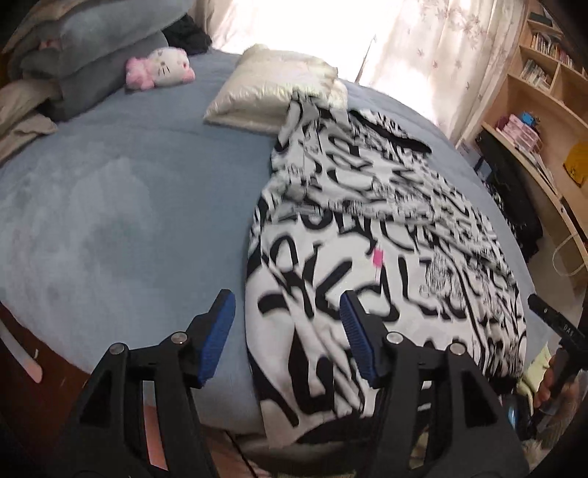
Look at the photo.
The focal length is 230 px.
Q: Say whether the surface at (152, 172) is located less than 20 centimeters from the camera that shot this. Reply YES or NO.
A: NO
Q: Say whether the surface at (326, 297) is located less than 10 centimeters from the camera that shot this. Reply YES or NO.
A: NO
Q: Say whether the surface at (430, 151) is located less than 40 centimeters from the camera that shot this. Reply YES or NO.
A: NO
Q: Say whether the surface at (326, 121) is located less than 70 centimeters from the camera that shot this. Reply YES or NO.
A: YES
Q: Say whether the surface at (319, 409) is located less than 33 centimeters from the camera that shot this. Reply YES or NO.
A: YES
